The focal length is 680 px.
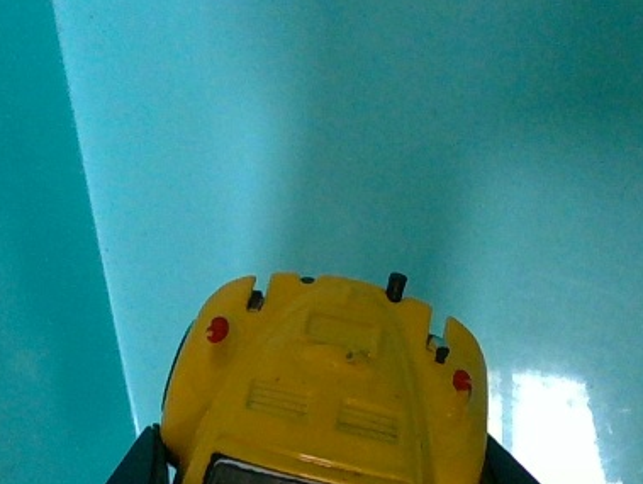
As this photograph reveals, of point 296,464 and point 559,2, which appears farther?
point 559,2

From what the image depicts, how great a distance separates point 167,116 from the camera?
0.19 metres

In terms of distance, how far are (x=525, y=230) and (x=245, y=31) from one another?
0.08 m

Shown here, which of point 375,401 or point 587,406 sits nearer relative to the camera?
point 375,401

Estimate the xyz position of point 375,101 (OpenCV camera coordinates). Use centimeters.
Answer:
(1.2, -3.3, 16.7)

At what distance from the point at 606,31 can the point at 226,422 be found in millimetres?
119

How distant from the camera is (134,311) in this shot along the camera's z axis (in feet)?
0.68

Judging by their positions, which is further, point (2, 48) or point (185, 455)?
point (2, 48)

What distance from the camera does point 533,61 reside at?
15.6 centimetres

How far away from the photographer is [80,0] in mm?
185

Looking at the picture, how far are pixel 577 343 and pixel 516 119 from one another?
55 millimetres

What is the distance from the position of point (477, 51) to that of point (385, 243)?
1.92 inches

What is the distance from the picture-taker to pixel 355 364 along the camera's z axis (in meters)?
0.08

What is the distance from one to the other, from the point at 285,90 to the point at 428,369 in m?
0.10

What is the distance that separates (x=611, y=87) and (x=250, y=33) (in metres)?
0.08

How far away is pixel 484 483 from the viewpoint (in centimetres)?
8.3

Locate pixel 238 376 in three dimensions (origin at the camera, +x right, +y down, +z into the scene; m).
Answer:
(-0.010, 0.017, 0.083)

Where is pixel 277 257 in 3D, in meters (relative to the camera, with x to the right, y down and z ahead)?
(-0.012, 0.004, 0.184)

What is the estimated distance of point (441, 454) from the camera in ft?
0.27

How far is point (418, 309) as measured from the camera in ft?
0.30

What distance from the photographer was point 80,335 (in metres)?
0.20
